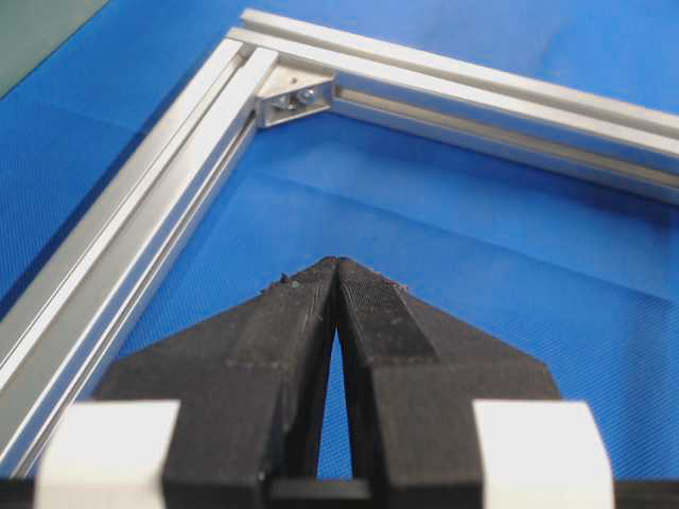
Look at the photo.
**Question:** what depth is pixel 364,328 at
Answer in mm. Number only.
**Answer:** 93

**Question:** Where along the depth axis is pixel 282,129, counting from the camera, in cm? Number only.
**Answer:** 32.6

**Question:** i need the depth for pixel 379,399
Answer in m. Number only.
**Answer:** 0.068

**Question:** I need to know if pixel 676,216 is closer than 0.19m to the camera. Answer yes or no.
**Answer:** No

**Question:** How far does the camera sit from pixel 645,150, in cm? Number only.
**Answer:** 29.5

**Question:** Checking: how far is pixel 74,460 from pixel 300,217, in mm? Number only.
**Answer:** 232

